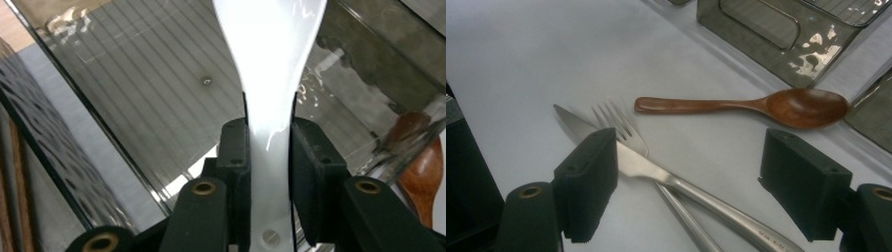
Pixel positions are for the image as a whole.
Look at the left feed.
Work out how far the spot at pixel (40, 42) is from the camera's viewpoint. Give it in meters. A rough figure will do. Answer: 0.24
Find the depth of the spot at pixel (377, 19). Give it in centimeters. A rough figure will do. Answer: 18
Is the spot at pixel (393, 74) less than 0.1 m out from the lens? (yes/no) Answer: no
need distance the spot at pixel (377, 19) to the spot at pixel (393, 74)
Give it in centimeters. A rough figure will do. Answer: 4
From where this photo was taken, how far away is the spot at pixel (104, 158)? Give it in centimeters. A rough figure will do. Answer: 21
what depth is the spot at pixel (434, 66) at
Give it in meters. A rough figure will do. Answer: 0.17
